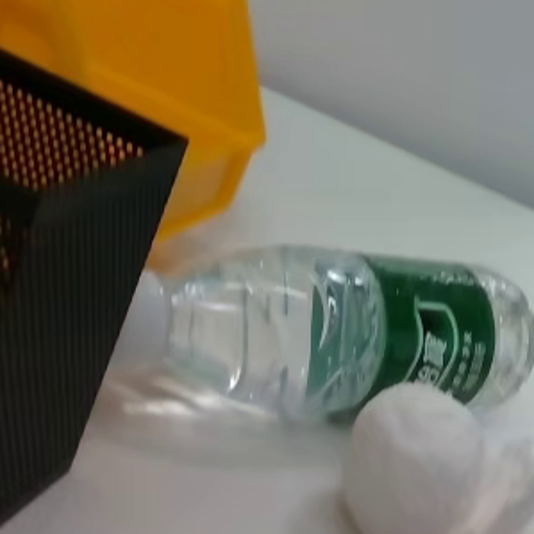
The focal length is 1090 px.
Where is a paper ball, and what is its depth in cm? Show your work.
Location: (418, 468)
Endpoints: (348, 439), (505, 521)
Apparent size = sqrt((505 - 348)^2 + (521 - 439)^2) = 177 px
Actual size ≈ 5.5 cm
Depth = focal length * actual size / apparent size = 1090 * 5.5 / 177 = 33.9 cm
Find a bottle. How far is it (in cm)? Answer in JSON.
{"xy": [358, 327], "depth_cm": 38.3}
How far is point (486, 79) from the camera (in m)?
0.847
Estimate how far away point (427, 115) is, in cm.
86.1
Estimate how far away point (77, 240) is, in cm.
25.6
